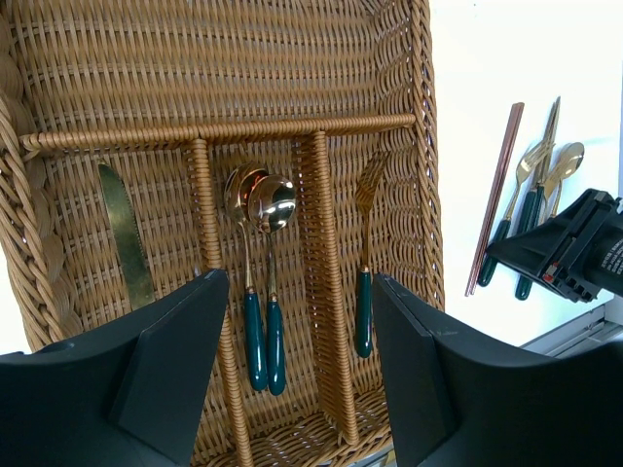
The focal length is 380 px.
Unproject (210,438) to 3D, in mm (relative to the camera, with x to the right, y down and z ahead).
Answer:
(-83, 166, 313)

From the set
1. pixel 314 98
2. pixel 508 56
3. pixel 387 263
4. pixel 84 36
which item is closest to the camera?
pixel 84 36

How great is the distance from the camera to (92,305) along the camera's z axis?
257 mm

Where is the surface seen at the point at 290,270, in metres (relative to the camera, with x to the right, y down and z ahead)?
(-0.018, 0.029, 0.324)

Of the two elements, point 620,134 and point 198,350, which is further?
point 620,134

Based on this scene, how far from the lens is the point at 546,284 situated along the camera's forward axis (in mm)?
375

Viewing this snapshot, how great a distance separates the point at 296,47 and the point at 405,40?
86mm

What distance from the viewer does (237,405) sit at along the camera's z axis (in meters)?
0.259

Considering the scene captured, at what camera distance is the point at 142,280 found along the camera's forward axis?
0.268m

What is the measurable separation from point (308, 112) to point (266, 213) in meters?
0.095

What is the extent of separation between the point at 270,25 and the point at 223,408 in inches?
12.02

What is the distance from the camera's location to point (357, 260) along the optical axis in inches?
13.81

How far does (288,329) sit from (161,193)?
0.501ft

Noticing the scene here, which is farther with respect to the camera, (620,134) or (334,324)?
(620,134)

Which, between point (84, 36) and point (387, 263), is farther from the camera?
point (387, 263)

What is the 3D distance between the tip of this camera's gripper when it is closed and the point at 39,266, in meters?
0.146

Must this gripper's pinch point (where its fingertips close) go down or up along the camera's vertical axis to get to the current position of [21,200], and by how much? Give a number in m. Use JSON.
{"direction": "up", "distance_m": 0.035}

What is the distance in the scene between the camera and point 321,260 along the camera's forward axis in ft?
0.981

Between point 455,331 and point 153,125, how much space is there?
247mm

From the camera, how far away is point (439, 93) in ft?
1.263

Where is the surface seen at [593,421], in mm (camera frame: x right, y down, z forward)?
(28, 18, 37)

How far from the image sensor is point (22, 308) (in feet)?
0.654

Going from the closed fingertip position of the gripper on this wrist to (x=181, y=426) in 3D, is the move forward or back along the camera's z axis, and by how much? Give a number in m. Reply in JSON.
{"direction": "back", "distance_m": 0.047}

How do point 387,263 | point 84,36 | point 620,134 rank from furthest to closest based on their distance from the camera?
point 620,134, point 387,263, point 84,36

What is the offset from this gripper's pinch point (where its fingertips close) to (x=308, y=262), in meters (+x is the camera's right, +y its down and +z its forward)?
(0.003, 0.005, 0.173)

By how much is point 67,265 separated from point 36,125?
0.089 m

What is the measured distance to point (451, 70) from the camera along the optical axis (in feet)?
1.273
